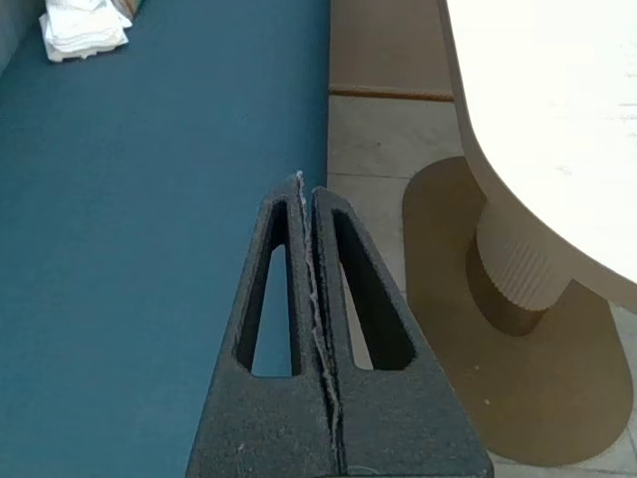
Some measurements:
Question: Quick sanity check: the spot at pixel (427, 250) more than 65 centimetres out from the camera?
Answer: yes

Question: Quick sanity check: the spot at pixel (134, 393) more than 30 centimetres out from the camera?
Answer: yes

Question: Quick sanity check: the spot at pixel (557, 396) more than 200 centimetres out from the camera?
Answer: no

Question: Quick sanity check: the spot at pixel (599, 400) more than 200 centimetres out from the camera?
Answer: no

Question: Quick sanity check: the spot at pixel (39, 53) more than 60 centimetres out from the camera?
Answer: yes

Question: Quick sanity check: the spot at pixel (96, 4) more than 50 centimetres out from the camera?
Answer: yes

